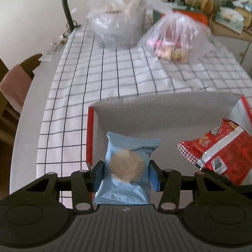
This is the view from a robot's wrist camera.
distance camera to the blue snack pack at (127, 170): 12.8 centimetres.
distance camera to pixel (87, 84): 39.9 centimetres.
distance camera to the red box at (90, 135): 20.1 centimetres.
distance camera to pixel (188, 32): 31.8 centimetres.
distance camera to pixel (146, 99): 22.2 centimetres.
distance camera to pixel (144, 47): 43.6 centimetres.
